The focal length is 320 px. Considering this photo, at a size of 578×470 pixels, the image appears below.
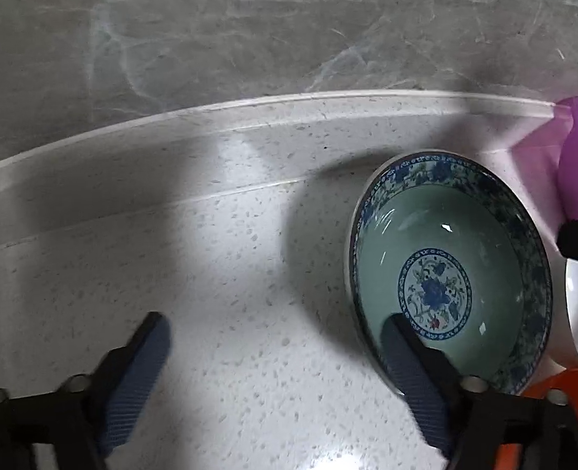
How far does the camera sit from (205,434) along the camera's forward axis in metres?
0.141

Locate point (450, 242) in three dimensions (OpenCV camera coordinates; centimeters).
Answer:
(10.6, 0.5, 19.3)

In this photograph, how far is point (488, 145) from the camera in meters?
0.243

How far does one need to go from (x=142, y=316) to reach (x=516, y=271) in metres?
0.230

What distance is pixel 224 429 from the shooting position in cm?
14.4

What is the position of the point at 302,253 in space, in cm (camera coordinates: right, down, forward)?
(0.8, 1.1, 18.7)

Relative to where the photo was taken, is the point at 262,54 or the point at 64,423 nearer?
the point at 64,423

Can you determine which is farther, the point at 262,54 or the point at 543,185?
the point at 543,185

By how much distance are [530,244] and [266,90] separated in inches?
7.31

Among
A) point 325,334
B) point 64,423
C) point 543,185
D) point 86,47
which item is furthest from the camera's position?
point 543,185

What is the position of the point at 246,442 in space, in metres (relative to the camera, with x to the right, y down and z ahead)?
(-0.021, 0.110, 0.144)

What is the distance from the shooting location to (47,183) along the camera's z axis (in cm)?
11.6

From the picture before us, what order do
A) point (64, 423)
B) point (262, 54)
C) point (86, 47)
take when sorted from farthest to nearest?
point (262, 54)
point (86, 47)
point (64, 423)

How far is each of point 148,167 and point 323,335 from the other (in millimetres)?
126

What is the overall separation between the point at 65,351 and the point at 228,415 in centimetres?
9.6

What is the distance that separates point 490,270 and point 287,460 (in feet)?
0.566

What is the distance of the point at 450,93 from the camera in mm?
177

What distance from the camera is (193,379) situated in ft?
0.493

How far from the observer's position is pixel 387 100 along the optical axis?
6.35 inches

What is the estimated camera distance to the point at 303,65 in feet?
0.418

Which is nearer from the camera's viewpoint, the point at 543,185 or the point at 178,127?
the point at 178,127

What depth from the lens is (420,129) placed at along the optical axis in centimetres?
18.6

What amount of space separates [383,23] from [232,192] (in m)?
0.124
